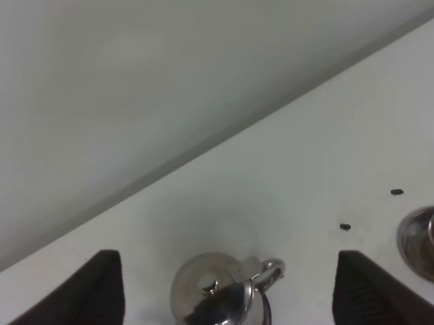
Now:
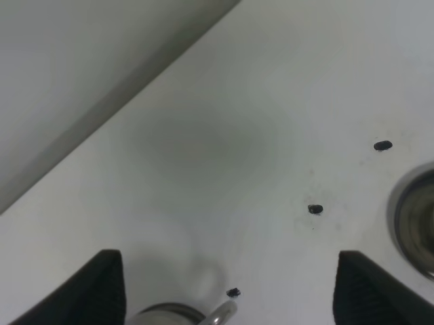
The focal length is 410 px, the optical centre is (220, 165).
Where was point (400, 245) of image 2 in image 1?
[405, 256]
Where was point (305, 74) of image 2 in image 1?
[345, 142]
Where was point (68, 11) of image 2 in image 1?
[199, 77]
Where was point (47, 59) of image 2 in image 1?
[177, 105]
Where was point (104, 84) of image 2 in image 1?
[200, 134]
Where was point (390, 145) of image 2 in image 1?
[402, 192]
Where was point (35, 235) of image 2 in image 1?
[137, 220]
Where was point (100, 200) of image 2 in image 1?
[188, 202]
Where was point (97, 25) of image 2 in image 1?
[211, 91]
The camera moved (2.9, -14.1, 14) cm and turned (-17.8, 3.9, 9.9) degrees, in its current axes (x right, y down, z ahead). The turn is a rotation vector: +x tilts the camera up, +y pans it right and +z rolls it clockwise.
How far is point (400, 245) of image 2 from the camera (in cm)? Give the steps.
Same point in image 1: (405, 256)
Lens distortion: small
Without the rotation = (405, 256) rotated by (17.8, -3.9, -9.9) degrees = (372, 97)
Disparity in y = 97 − 245 = -148 px
Pixels from centre = 97 − 165 = -68 px
Depth = (focal length × move down − pixels from centre × move ahead) / disparity = (410 × (-14.1) − (-68) × 14) / (-148) = (-5781 − (-952)) / (-148) = -4829 / (-148) = 32.6 cm
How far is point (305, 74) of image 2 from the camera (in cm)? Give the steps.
Same point in image 1: (345, 142)
Lens distortion: small
Without the rotation = (345, 142) rotated by (17.8, -3.9, -9.9) degrees = (306, -11)
Disparity in y = -11 − 74 = -85 px
Pixels from centre = -11 − 165 = -176 px
Depth = (focal length × move down − pixels from centre × move ahead) / disparity = (410 × (-14.1) − (-176) × 14) / (-85) = (-5781 − (-2464)) / (-85) = -3317 / (-85) = 39.0 cm
